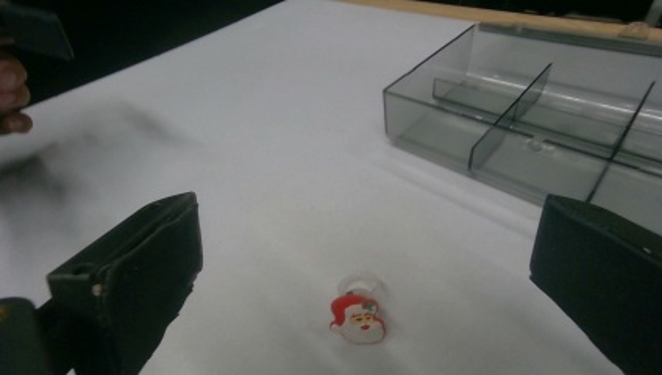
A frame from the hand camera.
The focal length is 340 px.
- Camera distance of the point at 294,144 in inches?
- 10.2 in
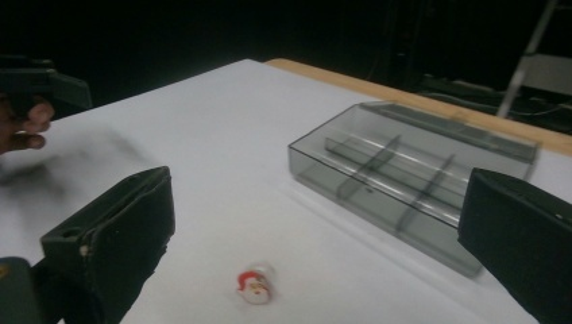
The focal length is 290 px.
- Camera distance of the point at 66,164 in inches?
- 13.9 in
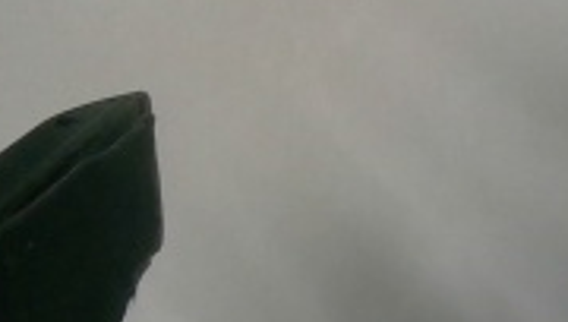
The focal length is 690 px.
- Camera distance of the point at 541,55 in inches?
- 6.1 in
